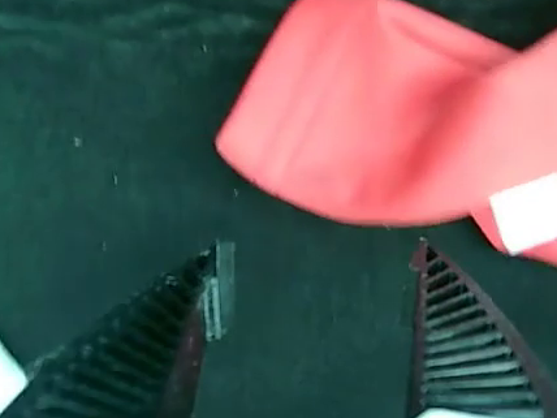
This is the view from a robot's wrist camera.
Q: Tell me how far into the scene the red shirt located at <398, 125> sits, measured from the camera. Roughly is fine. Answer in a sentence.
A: Seen from the camera, the red shirt located at <398, 125> lies at a depth of 17 cm.
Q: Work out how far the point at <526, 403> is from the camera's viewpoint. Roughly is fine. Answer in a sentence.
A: The point at <526, 403> is at a depth of 9 cm.
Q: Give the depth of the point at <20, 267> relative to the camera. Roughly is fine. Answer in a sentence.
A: From the lens, the point at <20, 267> is about 20 cm away.
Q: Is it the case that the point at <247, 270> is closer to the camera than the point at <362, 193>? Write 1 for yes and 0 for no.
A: 0
